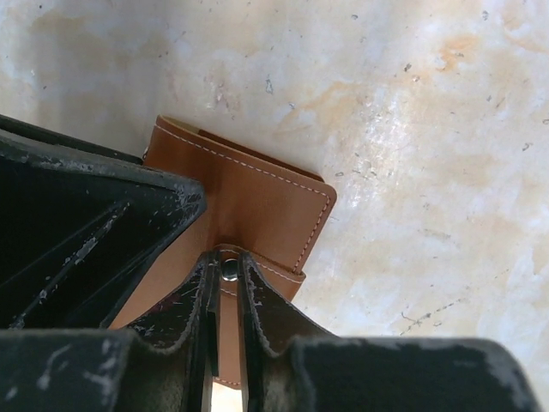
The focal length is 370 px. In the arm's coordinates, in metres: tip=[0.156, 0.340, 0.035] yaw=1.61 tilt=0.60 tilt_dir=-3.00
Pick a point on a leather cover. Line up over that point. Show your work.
Leather cover: at (271, 201)
Going straight down, the gripper lands at: (232, 240)
Gap right in the picture ≈ 0.017 m
Gap up in the picture ≈ 0.022 m
Picture right, in the arm's axes = (cos(yaw), sin(yaw)) = (cos(1.61), sin(1.61)) = (-0.039, 0.999)
Picture up, in the arm's axes = (-sin(yaw), cos(yaw)) = (-0.999, -0.039)
Move = gap right × picture right + gap up × picture up = 0.017 × (-0.039, 0.999) + 0.022 × (-0.999, -0.039) = (-0.023, 0.016) m
Target = tip + move = (0.156, 0.340) + (-0.023, 0.016) = (0.133, 0.356) m
Length of the move = √((-0.023)² + 0.016²) = 0.028 m
Already lined up (within 0.02 m)? 0.028 ≥ 0.02, so no
